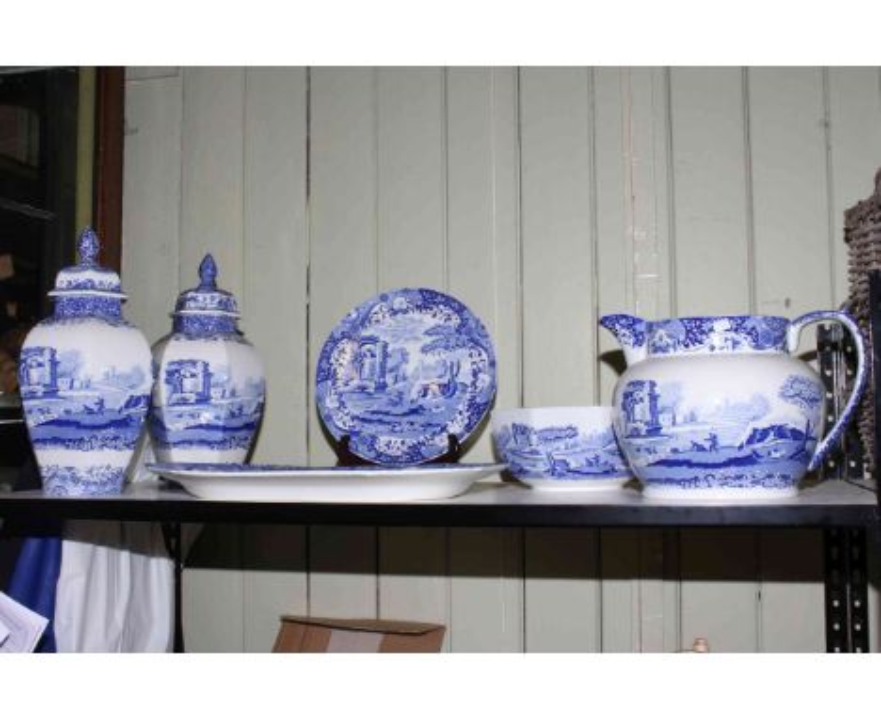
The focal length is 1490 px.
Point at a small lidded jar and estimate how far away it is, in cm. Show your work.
Location: (206, 381)
Edge pixels: (204, 462), (209, 255)
Span in pixels = √((209 - 204)² + (462 - 255)²) = 207 px
Real span ≈ 31.8 cm
Depth = focal length × real span / span in pixels = 1490 × 31.8 / 207 = 228.9 cm
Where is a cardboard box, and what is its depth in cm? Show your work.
Location: (356, 635)
Edge pixels: (279, 635), (443, 637)
Span in pixels = √((443 - 279)² + (637 - 635)²) = 164 px
Real span ≈ 26.6 cm
Depth = focal length × real span / span in pixels = 1490 × 26.6 / 164 = 241.7 cm
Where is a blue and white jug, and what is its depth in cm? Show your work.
Location: (723, 405)
Edge pixels: (614, 401), (855, 407)
Span in pixels = √((855 - 614)² + (407 - 401)²) = 241 px
Real span ≈ 31.7 cm
Depth = focal length × real span / span in pixels = 1490 × 31.7 / 241 = 196.0 cm
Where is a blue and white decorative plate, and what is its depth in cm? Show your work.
Location: (405, 377)
Edge pixels: (330, 431), (480, 322)
Span in pixels = √((480 - 330)² + (431 - 322)²) = 185 px
Real span ≈ 29.2 cm
Depth = focal length × real span / span in pixels = 1490 × 29.2 / 185 = 235.2 cm
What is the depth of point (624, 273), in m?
2.429
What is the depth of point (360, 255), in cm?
252.2
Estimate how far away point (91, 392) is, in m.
2.105
